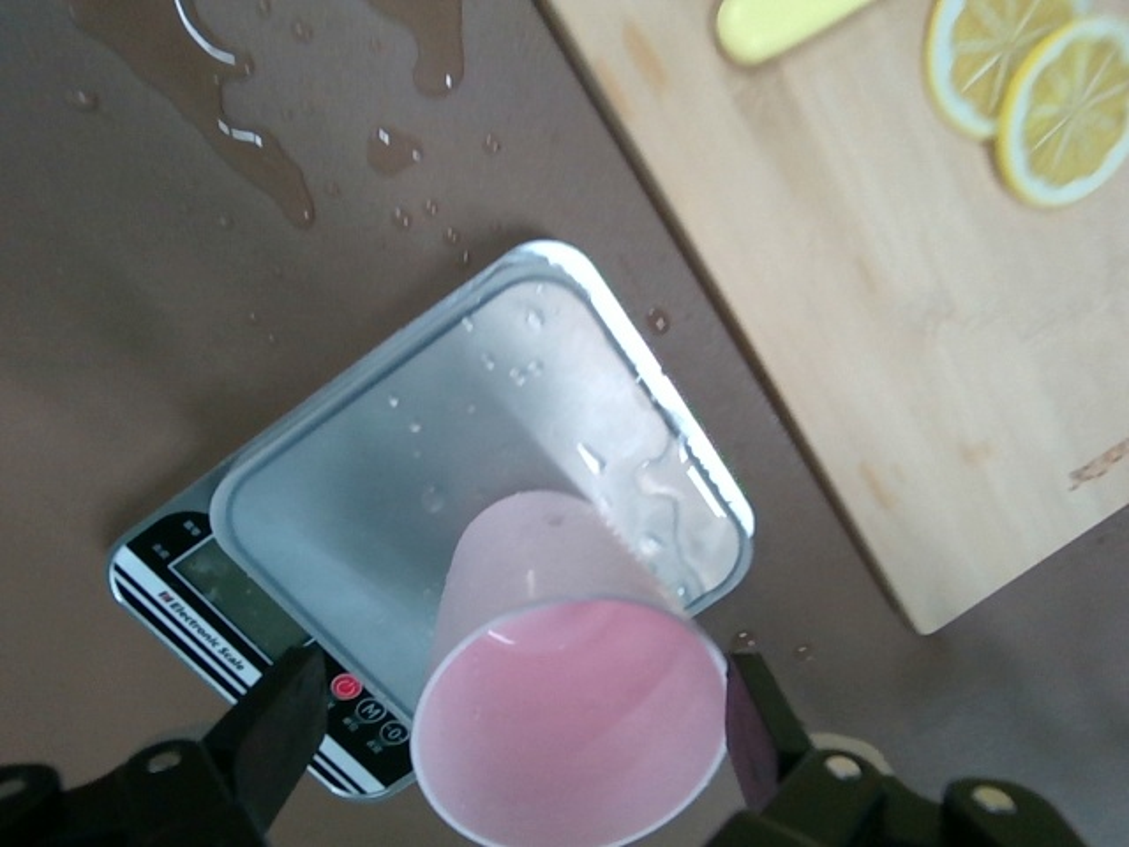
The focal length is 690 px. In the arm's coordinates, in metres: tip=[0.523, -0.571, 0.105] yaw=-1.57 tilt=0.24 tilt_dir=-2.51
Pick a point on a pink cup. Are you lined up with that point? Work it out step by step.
Pink cup: at (574, 715)
Going straight down, the gripper lands at: (502, 510)
Error right in the image: about 0.014 m
Error up in the image: about -0.028 m
Image right, in the arm's axes = (cos(yaw), sin(yaw)) = (cos(-1.57), sin(-1.57)) = (0.001, -1.000)
Image up, in the arm's axes = (-sin(yaw), cos(yaw)) = (1.000, 0.001)
Move = error right * image right + error up * image up = 0.014 * (0.001, -1.000) + (-0.028) * (1.000, 0.001) = (-0.028, -0.014) m
Target = tip + move = (0.523, -0.571) + (-0.028, -0.014) = (0.495, -0.585) m
Length of the move = sqrt((-0.028)^2 + (-0.014)^2) = 0.031 m
Lined up (within 0.02 m)? 0.031 >= 0.02, so no
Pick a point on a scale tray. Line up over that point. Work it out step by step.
Scale tray: at (406, 496)
Going straight down, the gripper lands at: (502, 510)
Error right in the image: about -0.033 m
Error up in the image: about 0.023 m
Image right, in the arm's axes = (cos(yaw), sin(yaw)) = (cos(-1.57), sin(-1.57)) = (0.001, -1.000)
Image up, in the arm's axes = (-sin(yaw), cos(yaw)) = (1.000, 0.001)
Move = error right * image right + error up * image up = -0.033 * (0.001, -1.000) + 0.023 * (1.000, 0.001) = (0.023, 0.033) m
Target = tip + move = (0.523, -0.571) + (0.023, 0.033) = (0.546, -0.538) m
Length of the move = sqrt(0.023^2 + 0.033^2) = 0.040 m
Lined up to begin with (within 0.02 m)? 0.040 >= 0.02, so no
